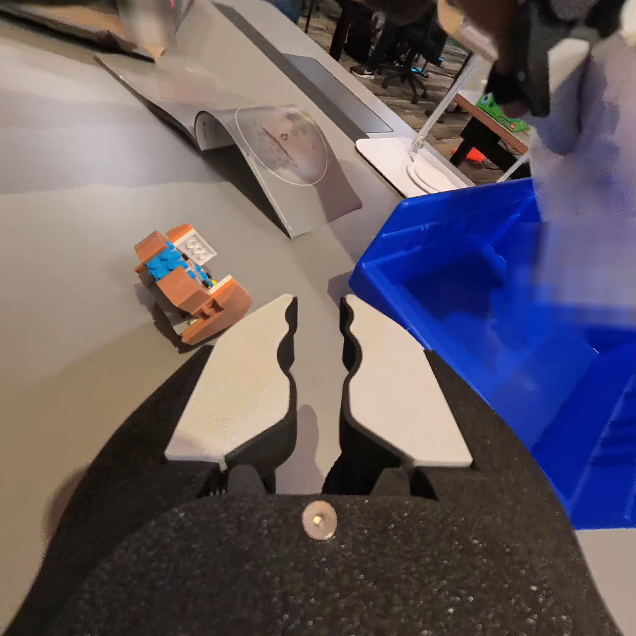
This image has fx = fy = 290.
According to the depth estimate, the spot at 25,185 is 22.4 cm from the camera.
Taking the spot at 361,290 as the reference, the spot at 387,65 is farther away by 336.4 cm.
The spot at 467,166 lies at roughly 285.3 cm from the camera.
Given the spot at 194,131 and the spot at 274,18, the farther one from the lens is the spot at 274,18.
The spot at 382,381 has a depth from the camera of 8.3 cm.
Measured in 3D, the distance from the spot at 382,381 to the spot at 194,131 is 34.0 cm.
